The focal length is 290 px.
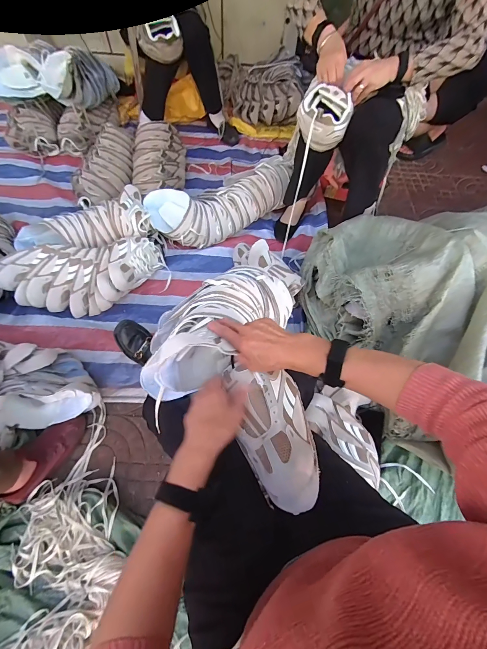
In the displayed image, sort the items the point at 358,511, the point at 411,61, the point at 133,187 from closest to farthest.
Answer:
1. the point at 358,511
2. the point at 411,61
3. the point at 133,187

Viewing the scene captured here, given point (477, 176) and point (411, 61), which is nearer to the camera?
point (411, 61)

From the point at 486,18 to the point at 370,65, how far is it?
0.846 ft

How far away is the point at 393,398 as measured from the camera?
37.0 cm

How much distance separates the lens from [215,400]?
414 mm

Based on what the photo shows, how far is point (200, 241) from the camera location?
1.093 m

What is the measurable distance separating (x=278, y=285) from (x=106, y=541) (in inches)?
27.82

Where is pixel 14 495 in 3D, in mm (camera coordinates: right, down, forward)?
(-545, 406, 689)

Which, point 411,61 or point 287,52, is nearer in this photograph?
point 411,61

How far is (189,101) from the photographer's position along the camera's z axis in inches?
52.99

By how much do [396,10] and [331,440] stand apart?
3.604ft

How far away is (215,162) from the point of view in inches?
53.19

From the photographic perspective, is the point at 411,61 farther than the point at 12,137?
No

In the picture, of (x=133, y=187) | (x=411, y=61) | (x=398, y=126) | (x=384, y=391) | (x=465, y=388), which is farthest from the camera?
(x=133, y=187)

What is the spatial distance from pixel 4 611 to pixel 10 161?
1.552 metres

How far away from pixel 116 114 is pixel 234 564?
1769mm

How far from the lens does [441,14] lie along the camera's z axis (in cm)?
73.4

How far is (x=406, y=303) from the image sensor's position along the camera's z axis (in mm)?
790

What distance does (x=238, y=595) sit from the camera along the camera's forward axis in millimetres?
402

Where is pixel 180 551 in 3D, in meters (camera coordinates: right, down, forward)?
(-0.067, 0.241, 0.307)

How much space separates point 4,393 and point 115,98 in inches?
54.24

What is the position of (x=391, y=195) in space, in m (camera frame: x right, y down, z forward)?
(0.679, -0.591, 1.330)

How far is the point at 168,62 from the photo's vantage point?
3.565 ft
